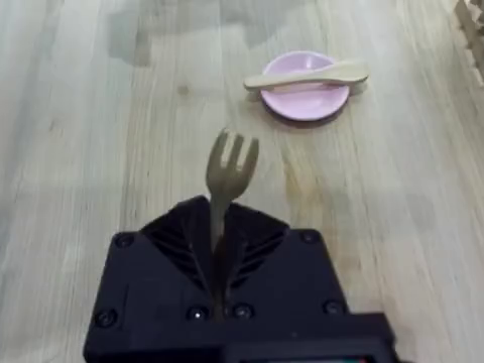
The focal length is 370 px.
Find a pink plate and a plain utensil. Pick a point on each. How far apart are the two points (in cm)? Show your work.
Pink plate: pixel (307, 102), depth ≈ 32.7 cm
Plain utensil: pixel (343, 74), depth ≈ 32.6 cm
Gap across the image ≈ 4.0 cm
Depth gap = 32.7 - 32.6 = 0.1 cm
Straight-line distance = sqrt(gap across the image^2 + depth gap^2) = sqrt(4.0^2 + 0.1^2) = 4.0 cm
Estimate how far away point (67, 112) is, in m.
0.359
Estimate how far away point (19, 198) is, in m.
0.321
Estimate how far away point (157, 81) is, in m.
0.366
